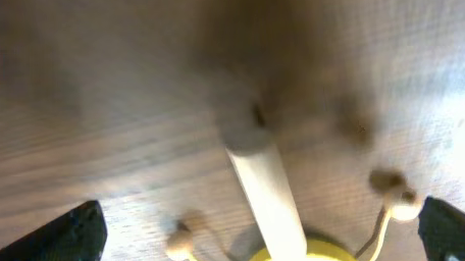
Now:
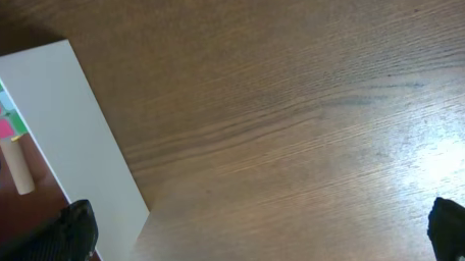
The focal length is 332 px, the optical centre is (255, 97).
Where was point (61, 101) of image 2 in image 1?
out of view
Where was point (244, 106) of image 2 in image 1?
[171, 96]
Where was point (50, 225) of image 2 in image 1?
on the gripper
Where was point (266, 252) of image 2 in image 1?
out of view
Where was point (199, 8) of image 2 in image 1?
out of view
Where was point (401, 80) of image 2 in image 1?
out of view
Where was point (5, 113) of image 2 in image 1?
out of view
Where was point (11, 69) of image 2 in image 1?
out of view
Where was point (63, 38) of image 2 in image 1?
out of view
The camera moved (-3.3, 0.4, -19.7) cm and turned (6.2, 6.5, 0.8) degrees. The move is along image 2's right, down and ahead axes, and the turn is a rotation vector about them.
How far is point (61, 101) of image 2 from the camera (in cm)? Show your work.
Match in image 1: out of view, so can't triangulate
Depth ≈ 26.6 cm
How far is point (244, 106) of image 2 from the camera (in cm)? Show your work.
Match in image 1: (171, 96)
Lens distortion: small
Without the rotation = (171, 96) rotated by (-6.2, -6.5, -0.8) degrees = (129, 134)
Disparity in x = 129 - 244 = -115 px
Pixels from centre = 129 - 255 = -126 px
Depth = (focal length * move right - pixels from centre * move ahead) / disparity = (332 * (-3.3) - (-126) * (-19.7)) / (-115) = (-1095.6 - 2482.2) / (-115) = -3577.8 / (-115) = 31.1 cm
